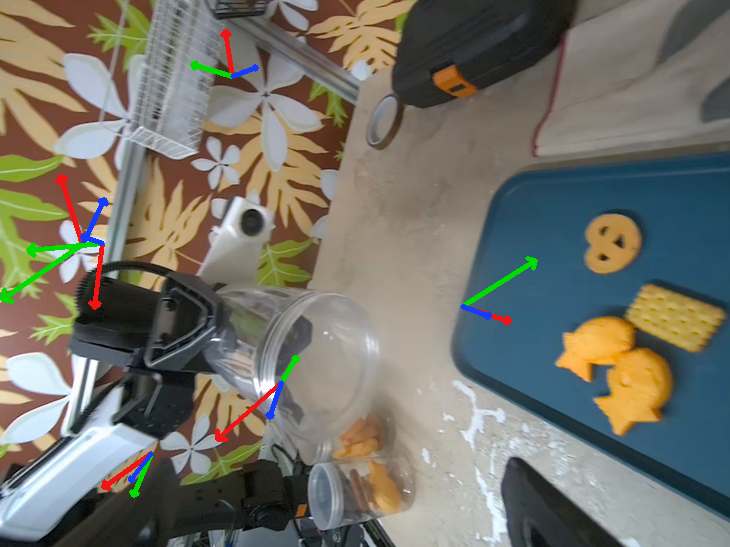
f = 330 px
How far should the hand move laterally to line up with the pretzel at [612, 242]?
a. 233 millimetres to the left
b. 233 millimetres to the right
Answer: b
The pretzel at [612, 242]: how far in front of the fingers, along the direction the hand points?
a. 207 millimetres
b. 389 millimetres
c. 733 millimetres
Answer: a
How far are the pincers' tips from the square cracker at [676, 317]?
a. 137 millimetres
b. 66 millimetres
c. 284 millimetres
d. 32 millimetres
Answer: c
